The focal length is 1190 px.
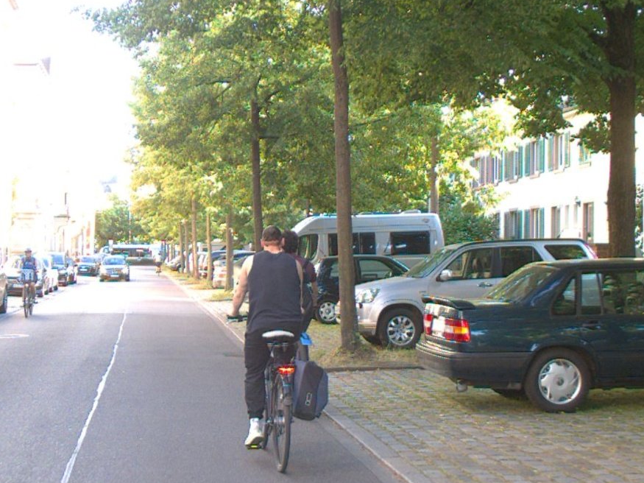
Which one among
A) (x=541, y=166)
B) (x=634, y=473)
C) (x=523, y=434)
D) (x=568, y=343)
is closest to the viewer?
(x=634, y=473)

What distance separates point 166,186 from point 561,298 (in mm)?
44737

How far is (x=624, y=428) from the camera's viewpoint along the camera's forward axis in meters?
10.8

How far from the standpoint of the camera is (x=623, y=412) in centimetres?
1177

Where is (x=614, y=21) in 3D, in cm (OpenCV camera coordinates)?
(551, -397, 2334)

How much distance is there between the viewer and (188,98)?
90.8 ft

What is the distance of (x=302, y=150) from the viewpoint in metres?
29.1

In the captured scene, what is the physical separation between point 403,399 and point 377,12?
610 centimetres

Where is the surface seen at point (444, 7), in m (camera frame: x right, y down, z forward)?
(1.73, -3.19, 17.35)

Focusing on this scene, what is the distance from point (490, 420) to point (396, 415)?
0.88 m

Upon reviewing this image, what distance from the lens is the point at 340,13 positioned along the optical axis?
17.2 m

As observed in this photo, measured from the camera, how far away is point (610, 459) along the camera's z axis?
926cm

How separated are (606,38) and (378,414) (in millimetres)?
13774

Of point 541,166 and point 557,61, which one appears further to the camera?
point 541,166

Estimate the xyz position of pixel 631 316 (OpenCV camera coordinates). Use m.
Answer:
(2.99, 0.69, 12.00)

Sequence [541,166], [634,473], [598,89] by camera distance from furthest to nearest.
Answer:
[541,166]
[598,89]
[634,473]

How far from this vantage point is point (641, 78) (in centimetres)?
2257

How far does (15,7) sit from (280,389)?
61049mm

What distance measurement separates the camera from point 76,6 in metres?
18.2

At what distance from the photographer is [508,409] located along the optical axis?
39.7 ft

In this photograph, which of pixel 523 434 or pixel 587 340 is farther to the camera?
pixel 587 340

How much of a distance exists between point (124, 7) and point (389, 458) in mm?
10719
